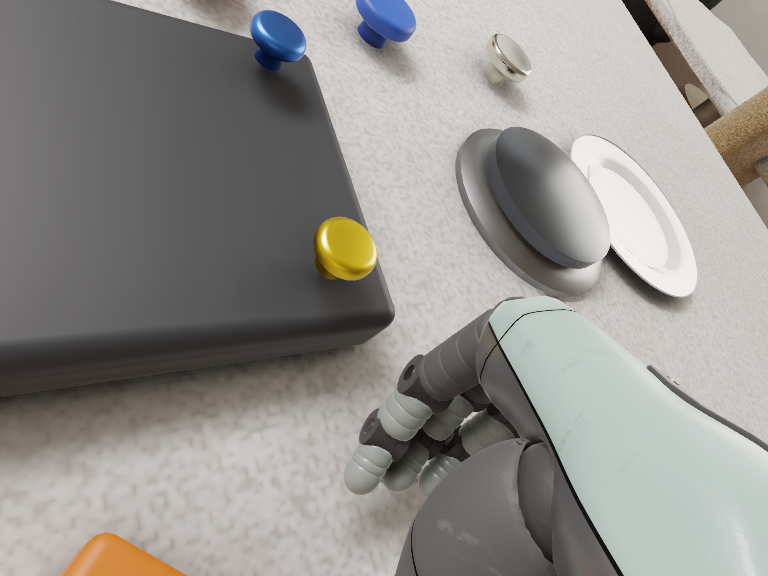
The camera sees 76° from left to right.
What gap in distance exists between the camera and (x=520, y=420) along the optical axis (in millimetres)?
105

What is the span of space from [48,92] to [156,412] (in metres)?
0.118

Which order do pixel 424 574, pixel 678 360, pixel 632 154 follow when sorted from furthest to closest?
pixel 632 154
pixel 678 360
pixel 424 574

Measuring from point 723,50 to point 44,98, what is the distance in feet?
7.000

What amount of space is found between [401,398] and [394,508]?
0.069 meters

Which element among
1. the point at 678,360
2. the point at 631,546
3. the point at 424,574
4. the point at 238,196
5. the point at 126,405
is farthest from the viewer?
the point at 678,360

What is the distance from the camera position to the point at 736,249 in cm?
62.4

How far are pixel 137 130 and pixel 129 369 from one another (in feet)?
0.292

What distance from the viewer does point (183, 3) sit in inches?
10.95

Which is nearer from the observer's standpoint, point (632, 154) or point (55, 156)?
point (55, 156)

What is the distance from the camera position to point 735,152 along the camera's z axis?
123.6 cm

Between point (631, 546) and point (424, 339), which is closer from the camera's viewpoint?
point (631, 546)

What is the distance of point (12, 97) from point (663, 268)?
19.14 inches

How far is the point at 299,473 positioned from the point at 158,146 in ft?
0.452

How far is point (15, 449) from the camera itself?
0.151m

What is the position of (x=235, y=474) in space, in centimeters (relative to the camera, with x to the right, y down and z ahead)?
(-5.5, 6.9, 18.3)

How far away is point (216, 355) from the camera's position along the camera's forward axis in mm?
177

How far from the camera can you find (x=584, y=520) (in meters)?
0.075

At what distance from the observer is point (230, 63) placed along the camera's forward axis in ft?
0.744

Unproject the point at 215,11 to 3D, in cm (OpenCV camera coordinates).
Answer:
(-9.9, -16.3, 29.0)

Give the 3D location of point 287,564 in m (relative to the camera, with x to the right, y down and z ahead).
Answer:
(-0.035, 0.100, 0.179)

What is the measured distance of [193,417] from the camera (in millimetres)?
183

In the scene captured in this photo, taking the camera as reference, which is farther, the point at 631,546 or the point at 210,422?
the point at 210,422
